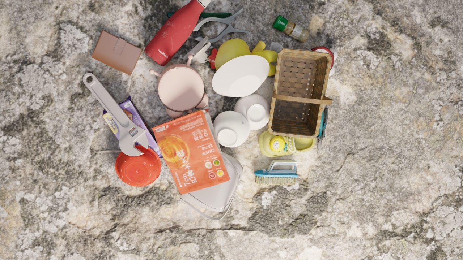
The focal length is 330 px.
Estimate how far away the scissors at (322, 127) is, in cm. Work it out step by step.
Edge pixels: (328, 108), (317, 153)
Actual size across the view ≈ 14.9 cm
Size in pixels = √((328 − 317)² + (153 − 108)²) = 46 px
Depth = focal length × actual size ÷ size in pixels = 330 × 14.9 ÷ 46 = 106.9 cm
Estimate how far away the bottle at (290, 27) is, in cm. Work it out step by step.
Edge pixels: (274, 20), (308, 37)
Actual size across the view ≈ 11.4 cm
Size in pixels = √((308 − 274)² + (37 − 20)²) = 38 px
Depth = focal length × actual size ÷ size in pixels = 330 × 11.4 ÷ 38 = 99.0 cm
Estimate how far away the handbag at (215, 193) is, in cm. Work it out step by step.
Edge pixels: (240, 162), (195, 210)
Actual size across the view ≈ 20.0 cm
Size in pixels = √((240 − 195)² + (210 − 162)²) = 66 px
Depth = focal length × actual size ÷ size in pixels = 330 × 20.0 ÷ 66 = 100.0 cm
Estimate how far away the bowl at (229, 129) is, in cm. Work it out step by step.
Edge pixels: (213, 126), (249, 127)
Actual size across the view ≈ 10.7 cm
Size in pixels = √((249 − 213)² + (127 − 126)²) = 36 px
Depth = focal length × actual size ÷ size in pixels = 330 × 10.7 ÷ 36 = 98.1 cm
